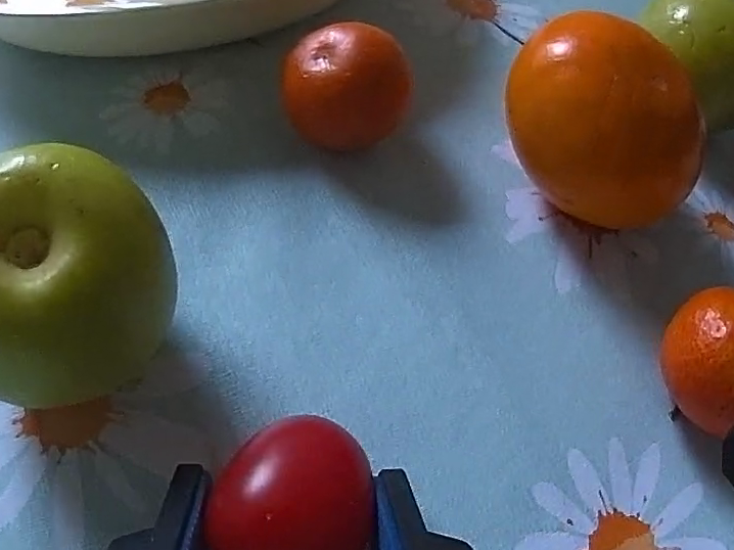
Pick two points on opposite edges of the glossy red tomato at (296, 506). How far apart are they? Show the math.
Physical size ≈ 3.0 cm
Opposite edges: (209, 506), (374, 506)
Apparent size = 374 - 209 = 165 px
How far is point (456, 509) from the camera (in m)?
0.127
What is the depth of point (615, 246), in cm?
16.2
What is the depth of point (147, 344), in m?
0.120
